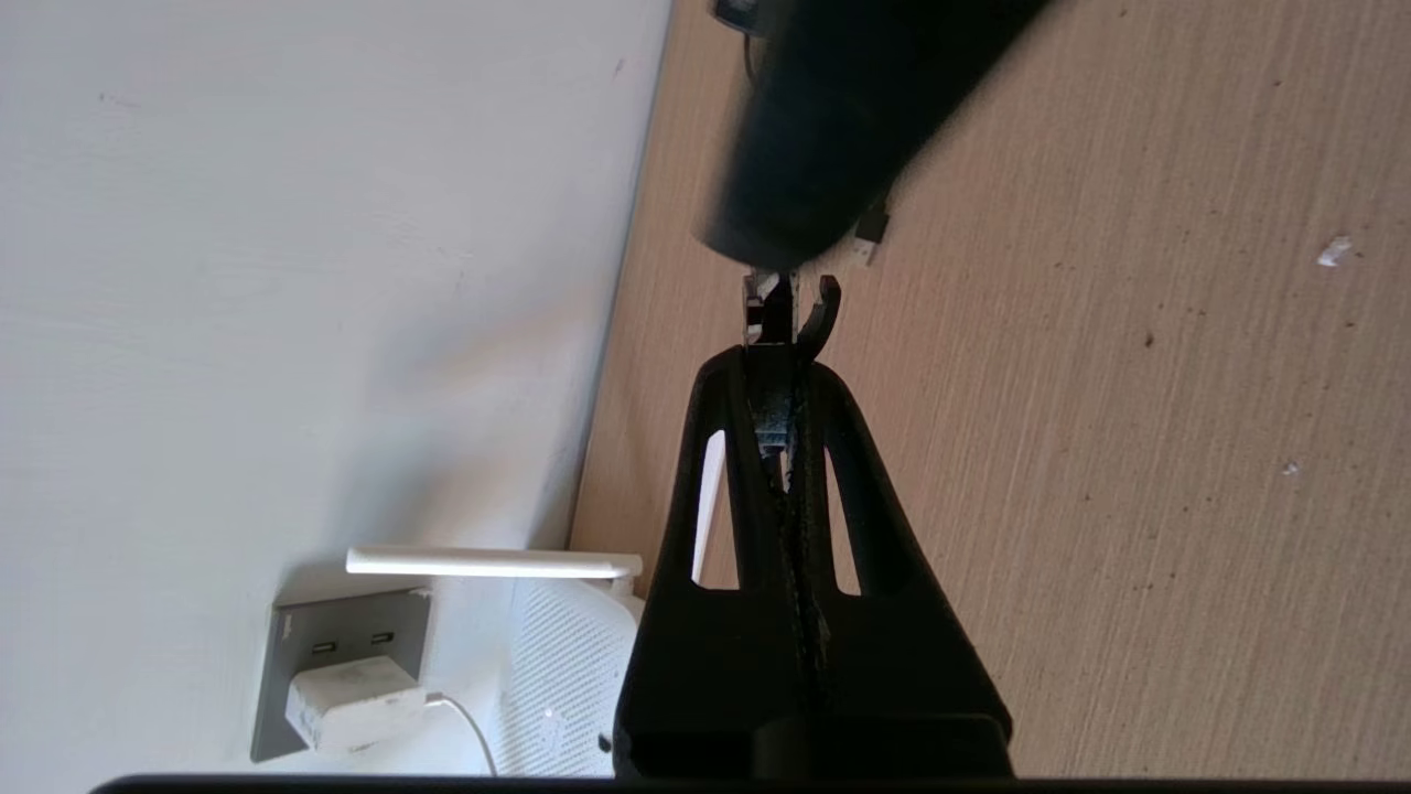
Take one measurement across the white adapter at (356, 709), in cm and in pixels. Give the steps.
Actual size ≈ 4.7 cm
Opposite edges: (347, 663), (364, 746)
Apparent size = √((364 - 347)² + (746 - 663)²) = 85 px
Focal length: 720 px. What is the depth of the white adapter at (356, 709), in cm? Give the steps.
Distance from the camera = focal length · actual size / apparent size = 720 · 4.7 / 85 = 39.8 cm
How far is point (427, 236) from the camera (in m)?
0.40
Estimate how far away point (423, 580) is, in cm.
44.0
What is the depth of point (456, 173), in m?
0.40
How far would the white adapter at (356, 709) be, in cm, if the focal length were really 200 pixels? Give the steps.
Distance from the camera = focal length · actual size / apparent size = 200 · 4.7 / 85 = 11.1 cm
